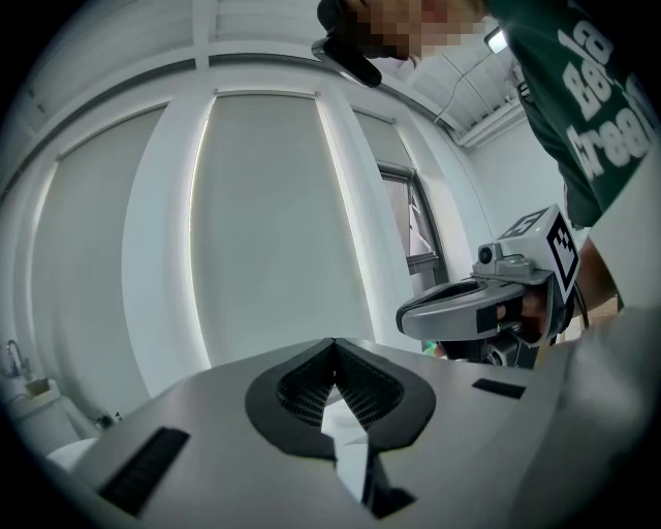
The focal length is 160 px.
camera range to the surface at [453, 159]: 121.0 centimetres
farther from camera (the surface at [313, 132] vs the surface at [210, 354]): The surface at [313, 132]
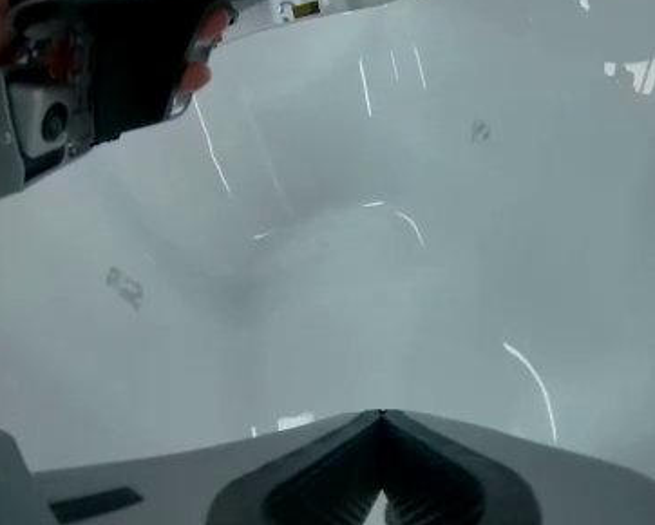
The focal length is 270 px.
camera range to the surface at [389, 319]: 42.3 centimetres
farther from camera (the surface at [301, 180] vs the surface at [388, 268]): The surface at [301, 180]
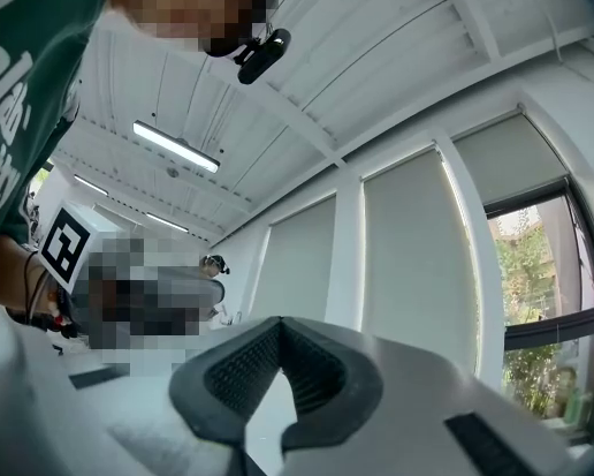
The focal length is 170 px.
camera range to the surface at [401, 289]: 106.4 centimetres
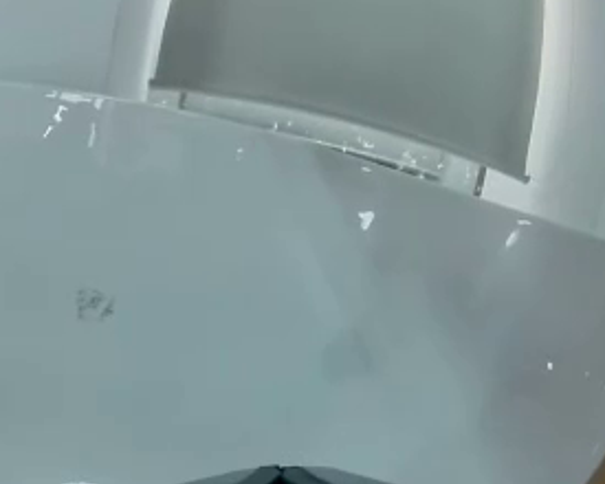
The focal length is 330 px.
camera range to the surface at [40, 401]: 26.1 centimetres
